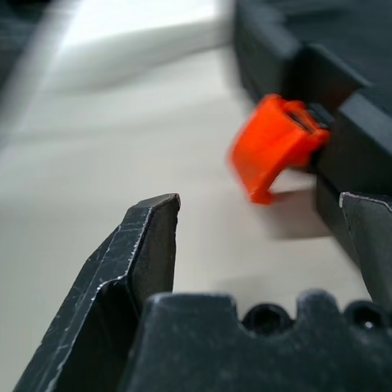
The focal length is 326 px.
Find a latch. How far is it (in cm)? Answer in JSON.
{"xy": [276, 152], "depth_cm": 11.1}
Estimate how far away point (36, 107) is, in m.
0.206
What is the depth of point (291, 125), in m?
0.107
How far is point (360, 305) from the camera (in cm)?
6.0
